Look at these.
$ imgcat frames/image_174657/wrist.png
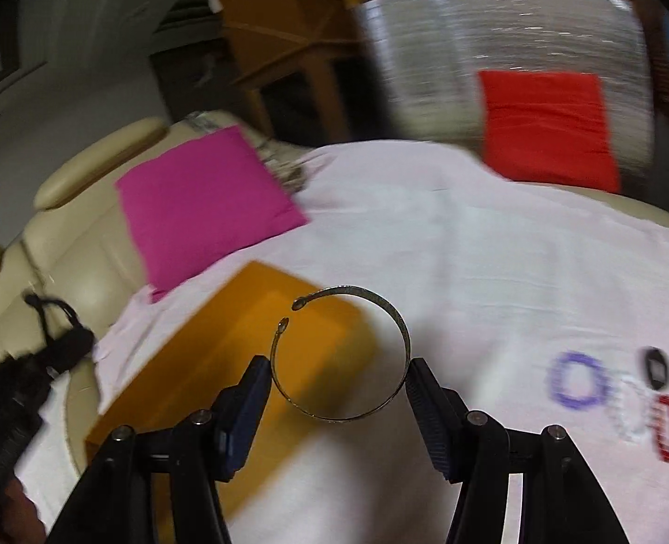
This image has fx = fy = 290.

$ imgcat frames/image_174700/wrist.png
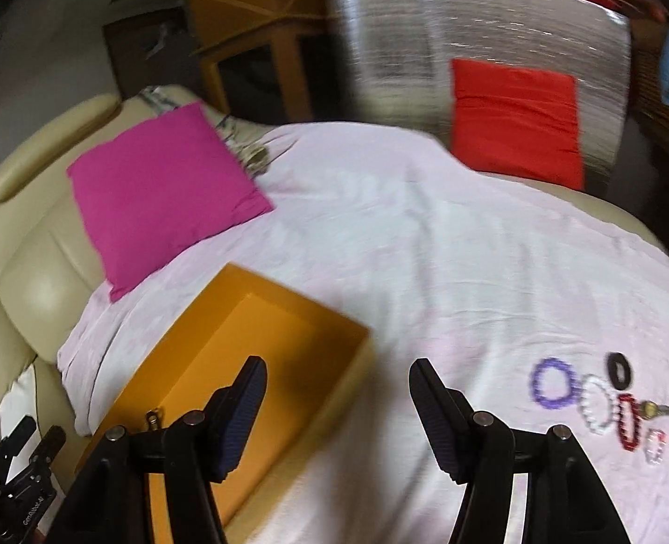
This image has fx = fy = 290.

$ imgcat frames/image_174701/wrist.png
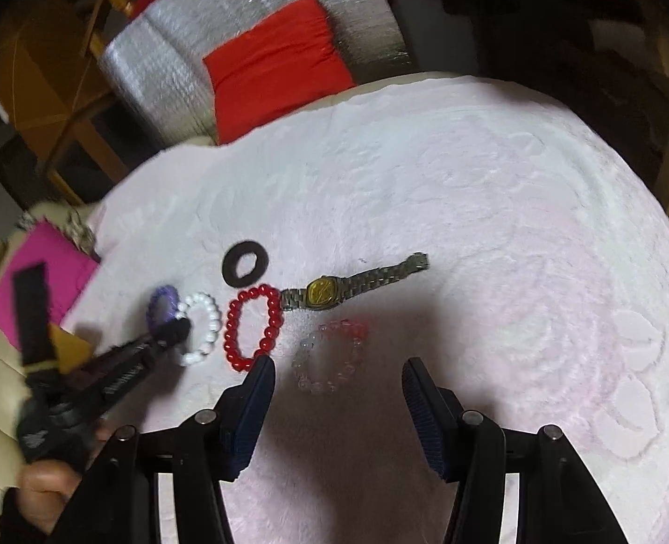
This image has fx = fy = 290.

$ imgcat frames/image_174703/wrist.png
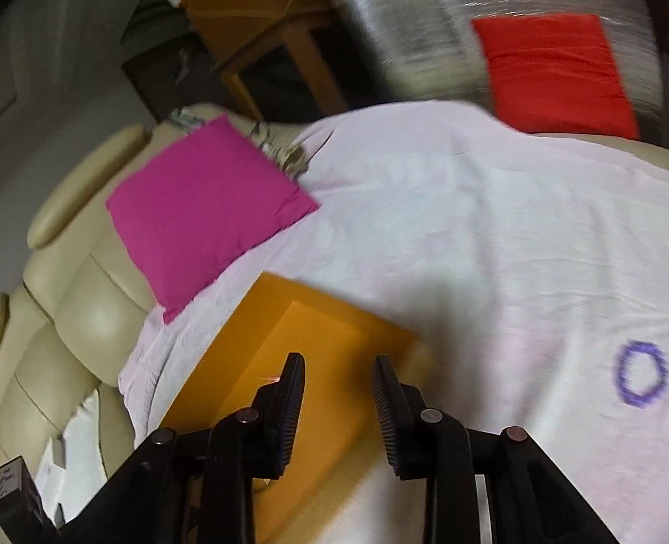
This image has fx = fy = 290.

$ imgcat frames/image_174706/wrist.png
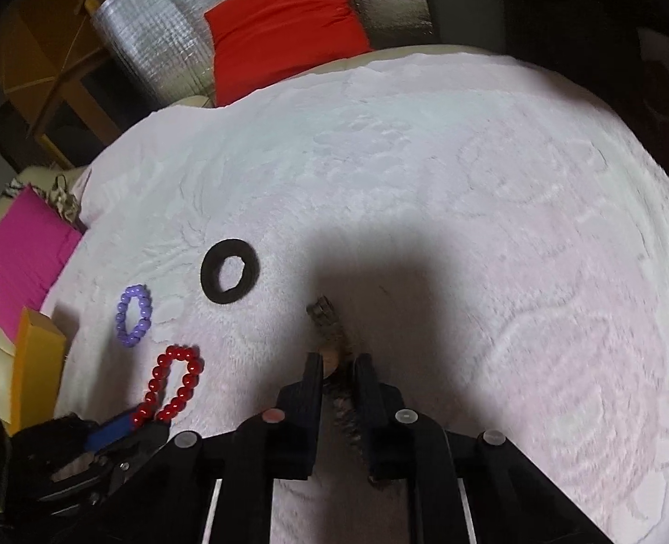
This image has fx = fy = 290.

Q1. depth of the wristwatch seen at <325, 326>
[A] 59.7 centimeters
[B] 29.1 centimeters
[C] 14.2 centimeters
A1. C

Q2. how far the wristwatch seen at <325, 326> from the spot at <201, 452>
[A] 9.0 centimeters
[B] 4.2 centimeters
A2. A

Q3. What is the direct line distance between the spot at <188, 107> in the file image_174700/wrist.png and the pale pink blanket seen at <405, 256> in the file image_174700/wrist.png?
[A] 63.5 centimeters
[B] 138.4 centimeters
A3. A

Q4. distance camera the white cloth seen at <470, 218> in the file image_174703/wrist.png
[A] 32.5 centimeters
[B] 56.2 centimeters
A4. A

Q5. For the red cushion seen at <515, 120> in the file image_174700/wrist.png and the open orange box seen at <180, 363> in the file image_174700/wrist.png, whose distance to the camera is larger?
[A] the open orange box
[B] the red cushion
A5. B

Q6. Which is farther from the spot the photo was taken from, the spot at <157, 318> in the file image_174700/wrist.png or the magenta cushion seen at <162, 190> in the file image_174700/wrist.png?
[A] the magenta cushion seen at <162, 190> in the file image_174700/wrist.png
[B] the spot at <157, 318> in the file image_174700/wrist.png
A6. A

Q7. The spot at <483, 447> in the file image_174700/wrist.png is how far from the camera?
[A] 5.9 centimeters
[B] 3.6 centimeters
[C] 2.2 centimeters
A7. A

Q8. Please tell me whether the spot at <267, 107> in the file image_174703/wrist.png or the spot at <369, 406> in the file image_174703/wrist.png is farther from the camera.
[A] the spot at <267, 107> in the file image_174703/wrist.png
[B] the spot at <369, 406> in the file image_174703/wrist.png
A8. A

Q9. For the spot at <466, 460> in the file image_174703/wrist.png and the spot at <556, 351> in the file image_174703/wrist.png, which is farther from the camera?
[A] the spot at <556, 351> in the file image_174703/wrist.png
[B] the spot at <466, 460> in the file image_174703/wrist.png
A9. A

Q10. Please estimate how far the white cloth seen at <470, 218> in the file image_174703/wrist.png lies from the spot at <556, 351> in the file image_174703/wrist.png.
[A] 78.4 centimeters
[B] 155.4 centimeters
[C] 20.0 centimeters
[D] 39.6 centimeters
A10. C

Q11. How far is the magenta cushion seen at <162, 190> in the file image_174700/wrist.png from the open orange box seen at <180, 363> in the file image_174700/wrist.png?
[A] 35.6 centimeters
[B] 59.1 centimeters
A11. A

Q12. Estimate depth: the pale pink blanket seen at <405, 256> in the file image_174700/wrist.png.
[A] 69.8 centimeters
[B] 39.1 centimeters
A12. B

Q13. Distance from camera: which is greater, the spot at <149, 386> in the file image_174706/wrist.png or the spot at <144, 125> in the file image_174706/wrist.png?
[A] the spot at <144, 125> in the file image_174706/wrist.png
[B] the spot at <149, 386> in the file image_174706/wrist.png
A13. A

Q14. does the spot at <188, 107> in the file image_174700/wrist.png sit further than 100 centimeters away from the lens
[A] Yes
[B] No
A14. B

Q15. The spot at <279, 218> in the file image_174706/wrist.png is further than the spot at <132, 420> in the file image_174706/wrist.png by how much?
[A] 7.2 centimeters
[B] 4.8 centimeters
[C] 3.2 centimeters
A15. A

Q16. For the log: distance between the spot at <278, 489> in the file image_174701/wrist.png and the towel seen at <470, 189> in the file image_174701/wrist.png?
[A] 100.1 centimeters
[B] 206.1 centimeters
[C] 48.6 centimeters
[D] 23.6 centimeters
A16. D

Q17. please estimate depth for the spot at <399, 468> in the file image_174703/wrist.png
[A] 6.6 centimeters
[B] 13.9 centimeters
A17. A

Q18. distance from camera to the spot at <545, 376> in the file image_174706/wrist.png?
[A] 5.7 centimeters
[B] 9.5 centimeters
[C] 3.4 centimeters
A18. B

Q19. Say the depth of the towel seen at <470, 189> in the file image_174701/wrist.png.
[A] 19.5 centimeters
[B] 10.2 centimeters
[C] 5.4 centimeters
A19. A

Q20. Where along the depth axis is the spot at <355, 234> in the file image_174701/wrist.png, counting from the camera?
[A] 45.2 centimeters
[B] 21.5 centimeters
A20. B

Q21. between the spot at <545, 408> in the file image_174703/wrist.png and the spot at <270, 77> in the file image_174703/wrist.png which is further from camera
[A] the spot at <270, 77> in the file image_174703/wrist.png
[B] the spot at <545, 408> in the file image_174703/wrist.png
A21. A

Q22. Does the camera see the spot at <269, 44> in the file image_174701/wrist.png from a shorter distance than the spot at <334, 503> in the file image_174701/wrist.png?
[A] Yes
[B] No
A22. B

